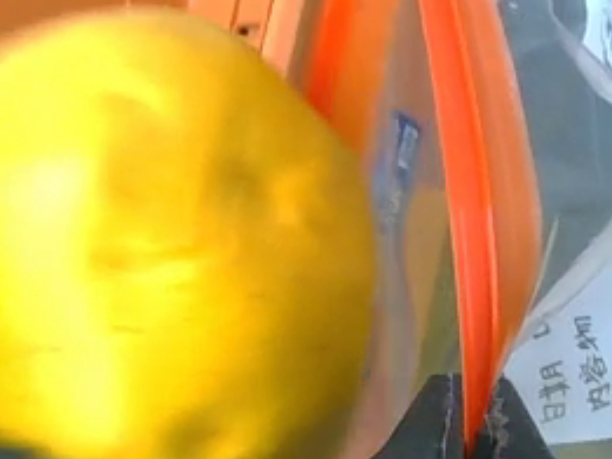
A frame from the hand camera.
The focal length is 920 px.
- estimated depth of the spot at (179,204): 112 millimetres
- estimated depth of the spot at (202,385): 112 millimetres
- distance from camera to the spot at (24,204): 111 millimetres
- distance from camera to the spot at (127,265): 110 millimetres
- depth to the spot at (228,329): 112 millimetres
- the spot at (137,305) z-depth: 111 millimetres
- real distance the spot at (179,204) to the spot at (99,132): 12 millimetres
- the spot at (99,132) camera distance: 111 millimetres
